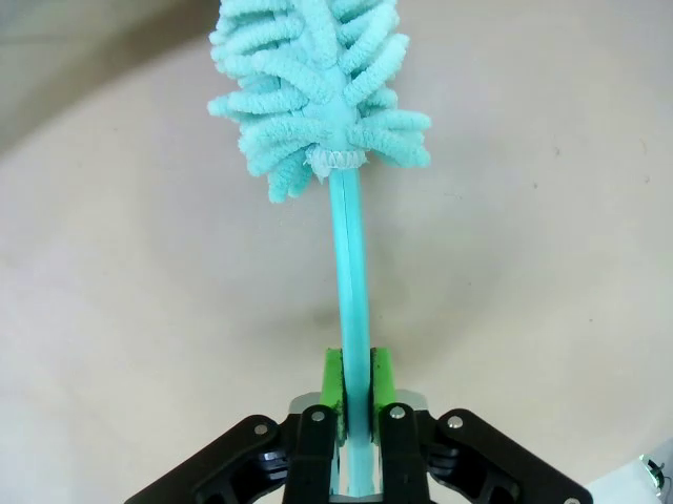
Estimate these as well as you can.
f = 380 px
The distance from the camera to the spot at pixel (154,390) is 24 centimeters.
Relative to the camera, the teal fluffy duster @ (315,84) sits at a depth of 11 centimeters.
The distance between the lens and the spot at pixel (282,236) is 21 centimeters.
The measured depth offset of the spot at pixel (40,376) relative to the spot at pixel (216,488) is 16 centimeters.
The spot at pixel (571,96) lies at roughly 18 centimeters from the camera.
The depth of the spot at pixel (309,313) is 22 centimeters.
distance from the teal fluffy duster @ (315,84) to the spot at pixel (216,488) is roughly 12 centimeters
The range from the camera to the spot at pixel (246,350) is 23 centimeters.
